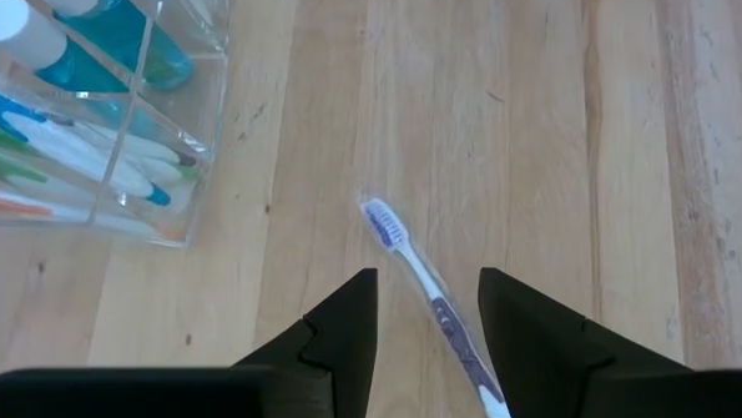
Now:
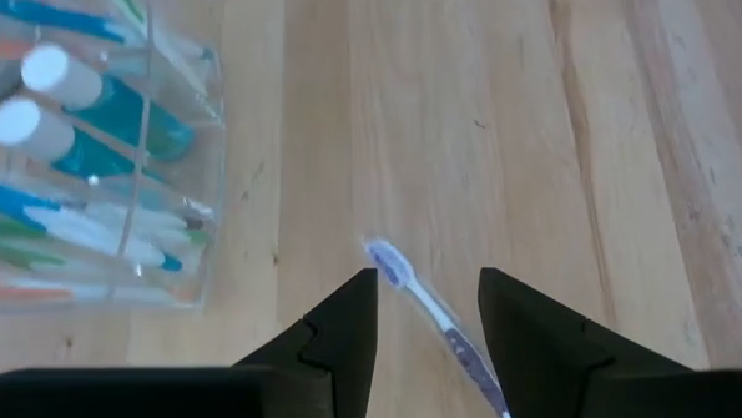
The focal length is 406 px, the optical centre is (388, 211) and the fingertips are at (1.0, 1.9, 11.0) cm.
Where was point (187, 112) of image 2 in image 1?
[190, 42]
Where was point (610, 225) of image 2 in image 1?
[610, 215]
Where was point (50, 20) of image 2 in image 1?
out of view
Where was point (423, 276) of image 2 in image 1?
[417, 242]
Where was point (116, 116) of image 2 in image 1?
[114, 34]
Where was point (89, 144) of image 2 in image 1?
[81, 56]
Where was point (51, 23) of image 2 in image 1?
out of view
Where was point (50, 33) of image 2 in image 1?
out of view
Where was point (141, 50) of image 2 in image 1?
out of view
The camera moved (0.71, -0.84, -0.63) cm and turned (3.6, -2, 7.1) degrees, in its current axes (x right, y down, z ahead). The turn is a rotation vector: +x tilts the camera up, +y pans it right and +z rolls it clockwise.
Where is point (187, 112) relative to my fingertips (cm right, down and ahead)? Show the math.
Match in image 1: (190, 42)
Lens distortion: small
Corrected for the turn = (190, 42) rotated by (-3.6, 2, -7.1) degrees = (194, 97)
Parallax in y = 97 - 112 = -15 px
Pixels from centre = 97 - 211 = -114 px
Depth = (focal length * move down - pixels from centre * move ahead) / parallax = (406 * (-0.84) - (-114) * (-0.63)) / (-15) = (-341.04 - 71.82) / (-15) = -412.86 / (-15) = 27.5 cm
Right of the camera: about -13.8 cm
Down from the camera: about -6.7 cm
From the fingertips = (right, down, depth) - fingertips = (-13.8, -6.7, 27.5) - (1.0, 1.9, 11.0) = (-14.8, -8.6, 16.5) cm
Would the fingertips close on that exact spot? no
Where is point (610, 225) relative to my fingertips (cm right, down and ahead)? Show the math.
Match in image 1: (610, 215)
Lens distortion: small
Corrected for the turn = (610, 215) rotated by (-3.6, 2, -7.1) degrees = (629, 212)
Parallax in x = 629 - 610 = 19 px
Pixels from centre = 629 - 388 = 241 px
Depth = (focal length * move right - pixels from centre * move ahead) / parallax = (406 * 0.71 - 241 * (-0.63)) / 19 = (288.26 - (-151.83)) / 19 = 440.09 / 19 = 23.2 cm
Right of the camera = (x - centre x) * depth / focal length = (610 - 388) * 23.2 / 406 = 12.7 cm
Down from the camera = (y - centre y) * depth / focal length = (225 - 211) * 23.2 / 406 = 0.8 cm
From the fingertips = (right, down, depth) - fingertips = (12.7, 0.8, 23.2) - (1.0, 1.9, 11.0) = (11.7, -1.1, 12.2) cm
Would the fingertips close on that exact spot? no
